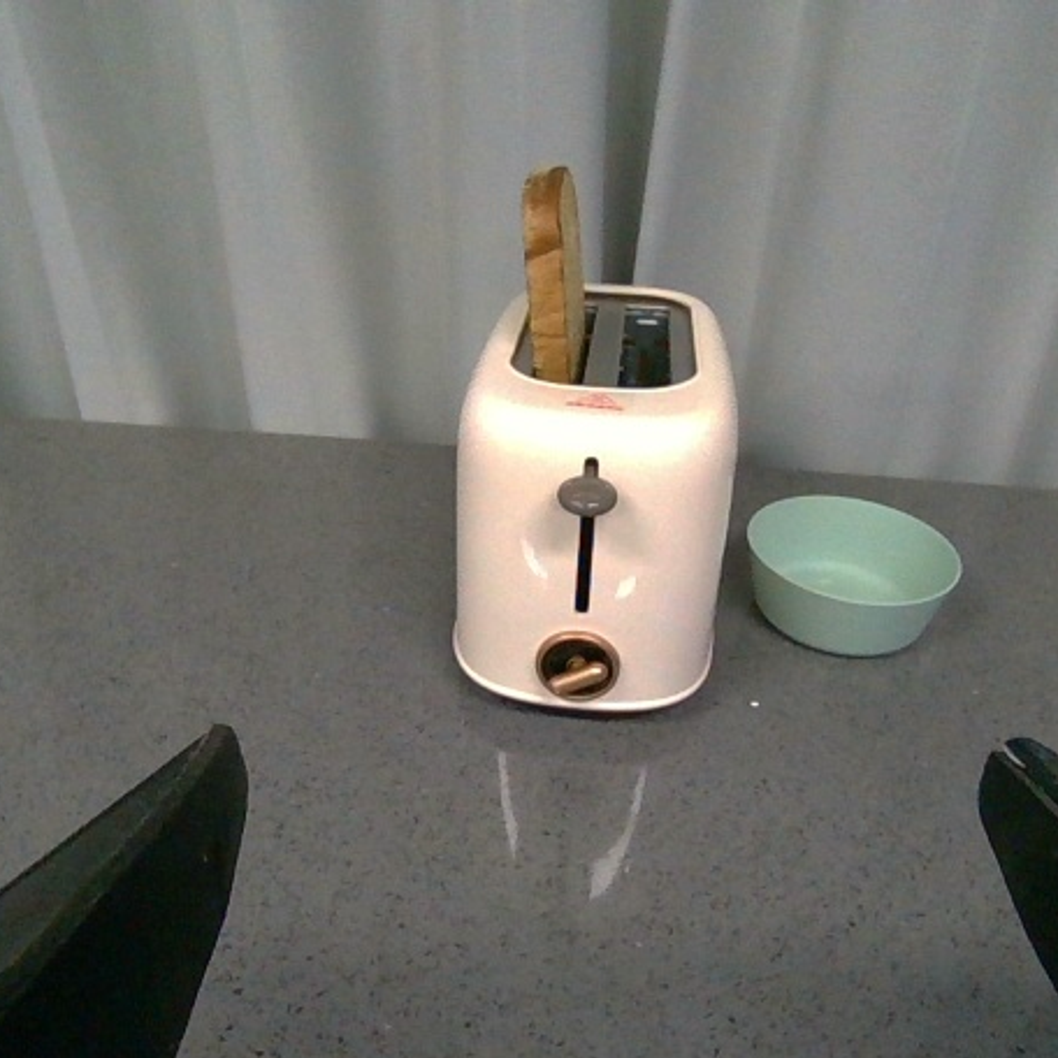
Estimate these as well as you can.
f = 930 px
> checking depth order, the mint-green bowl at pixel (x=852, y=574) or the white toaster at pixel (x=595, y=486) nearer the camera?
In the depth comparison of the mint-green bowl at pixel (x=852, y=574) and the white toaster at pixel (x=595, y=486), the closer one is the white toaster.
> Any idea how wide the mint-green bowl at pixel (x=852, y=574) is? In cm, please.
Measured across, the mint-green bowl at pixel (x=852, y=574) comes to 11.2 cm.
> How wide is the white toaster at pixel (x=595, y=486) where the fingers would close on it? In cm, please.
The real width of the white toaster at pixel (x=595, y=486) is roughly 12.0 cm.
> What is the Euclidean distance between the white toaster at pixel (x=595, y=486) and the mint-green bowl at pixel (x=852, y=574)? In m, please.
The straight-line distance between the white toaster at pixel (x=595, y=486) and the mint-green bowl at pixel (x=852, y=574) is 0.278 m.
